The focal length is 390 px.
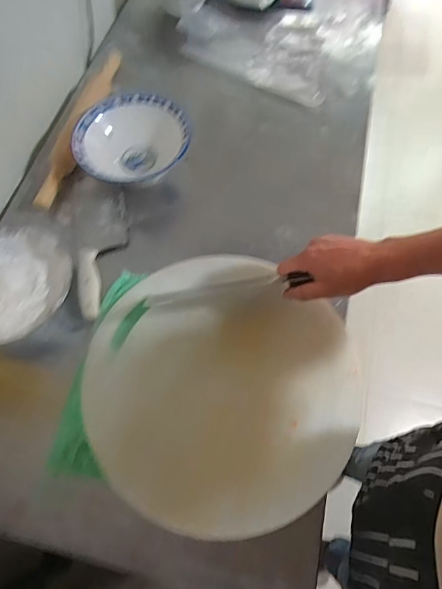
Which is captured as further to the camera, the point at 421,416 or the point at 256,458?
the point at 421,416

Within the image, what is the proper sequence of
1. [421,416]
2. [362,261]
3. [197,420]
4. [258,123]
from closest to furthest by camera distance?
1. [362,261]
2. [197,420]
3. [421,416]
4. [258,123]

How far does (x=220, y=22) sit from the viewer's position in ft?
2.883

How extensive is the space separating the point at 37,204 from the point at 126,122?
0.209m

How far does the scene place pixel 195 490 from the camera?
1.563 feet

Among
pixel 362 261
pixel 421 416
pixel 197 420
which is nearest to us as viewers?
pixel 362 261

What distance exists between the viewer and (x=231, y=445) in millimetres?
512

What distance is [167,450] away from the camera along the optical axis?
1.648 feet

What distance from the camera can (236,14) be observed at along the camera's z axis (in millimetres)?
890

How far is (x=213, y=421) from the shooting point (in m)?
0.526

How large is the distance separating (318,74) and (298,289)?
52.7 cm

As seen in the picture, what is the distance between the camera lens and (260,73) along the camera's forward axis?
0.794 meters

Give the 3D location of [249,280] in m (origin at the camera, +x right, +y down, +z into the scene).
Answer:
(0.043, -0.021, 0.597)

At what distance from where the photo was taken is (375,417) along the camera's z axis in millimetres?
658

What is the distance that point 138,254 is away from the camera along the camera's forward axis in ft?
2.116

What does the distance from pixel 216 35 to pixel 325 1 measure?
0.895 feet

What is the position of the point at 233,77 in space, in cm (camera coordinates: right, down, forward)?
(2.5, -43.8, 78.8)

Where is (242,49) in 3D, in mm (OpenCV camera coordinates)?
(47, -526, 838)

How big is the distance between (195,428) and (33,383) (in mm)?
348

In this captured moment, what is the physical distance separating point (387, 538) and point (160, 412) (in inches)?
11.71

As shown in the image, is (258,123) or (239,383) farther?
(258,123)

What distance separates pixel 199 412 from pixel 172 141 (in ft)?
1.525

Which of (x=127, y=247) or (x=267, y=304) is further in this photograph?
(x=127, y=247)
